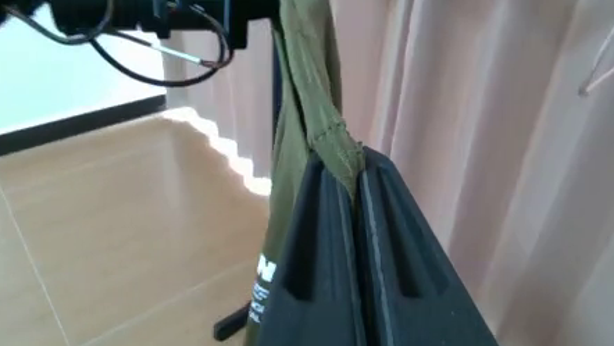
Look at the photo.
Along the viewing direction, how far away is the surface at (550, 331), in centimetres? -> Roughly 94.5 cm.
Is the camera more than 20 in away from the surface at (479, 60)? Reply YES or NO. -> YES.
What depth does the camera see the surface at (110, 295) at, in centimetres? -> Roughly 121.4 cm from the viewpoint.
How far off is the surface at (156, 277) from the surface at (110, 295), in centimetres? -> About 12.3 cm.
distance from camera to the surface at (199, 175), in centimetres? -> Close to 160.0 cm.
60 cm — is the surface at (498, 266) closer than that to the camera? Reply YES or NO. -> NO.
